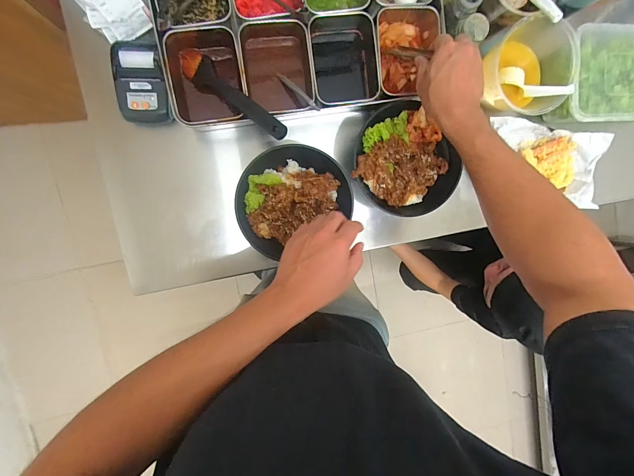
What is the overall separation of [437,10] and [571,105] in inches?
10.98

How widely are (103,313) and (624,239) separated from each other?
222.6 centimetres

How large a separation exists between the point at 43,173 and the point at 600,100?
62.50 inches

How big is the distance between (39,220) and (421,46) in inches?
53.80

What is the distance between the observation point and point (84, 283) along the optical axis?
1.092 m

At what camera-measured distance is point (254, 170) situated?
18.93 inches

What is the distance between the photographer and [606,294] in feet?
0.853

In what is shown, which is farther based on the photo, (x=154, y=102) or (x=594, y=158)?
(x=594, y=158)

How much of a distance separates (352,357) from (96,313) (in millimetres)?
1136

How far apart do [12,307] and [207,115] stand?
1167 mm

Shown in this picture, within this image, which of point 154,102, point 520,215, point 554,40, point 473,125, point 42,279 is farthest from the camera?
point 42,279

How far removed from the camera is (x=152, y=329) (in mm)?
1179

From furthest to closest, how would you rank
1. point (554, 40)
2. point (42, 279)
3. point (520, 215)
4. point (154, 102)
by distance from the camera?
point (42, 279) > point (554, 40) > point (154, 102) > point (520, 215)

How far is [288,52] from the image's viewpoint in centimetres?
50.5

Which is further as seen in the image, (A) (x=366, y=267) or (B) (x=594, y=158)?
(A) (x=366, y=267)

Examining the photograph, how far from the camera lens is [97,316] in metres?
1.116

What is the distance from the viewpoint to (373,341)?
0.476 metres

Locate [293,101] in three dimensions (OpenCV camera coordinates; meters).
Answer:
(-0.039, -0.228, 0.525)

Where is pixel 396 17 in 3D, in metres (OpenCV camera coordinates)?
(0.128, -0.355, 0.504)

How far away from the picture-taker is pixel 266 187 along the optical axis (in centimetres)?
48.9

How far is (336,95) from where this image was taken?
2.247 feet

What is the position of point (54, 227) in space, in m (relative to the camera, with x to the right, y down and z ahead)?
(-0.974, -0.038, 1.161)
